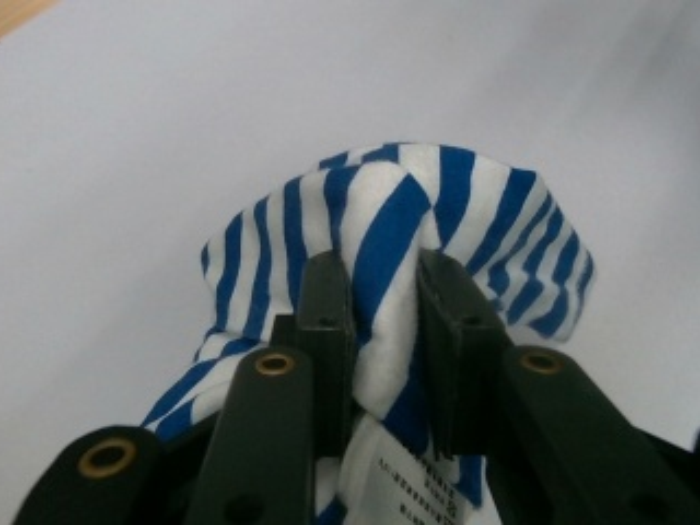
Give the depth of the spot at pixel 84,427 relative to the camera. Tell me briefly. It's about 19.2 cm away.
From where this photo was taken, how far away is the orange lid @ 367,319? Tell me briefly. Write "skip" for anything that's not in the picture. skip
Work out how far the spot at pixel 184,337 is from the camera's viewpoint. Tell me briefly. The camera is 21.2 cm from the spot at pixel 184,337.
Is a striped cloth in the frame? Yes.
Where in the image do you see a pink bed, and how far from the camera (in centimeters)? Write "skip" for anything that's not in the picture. skip
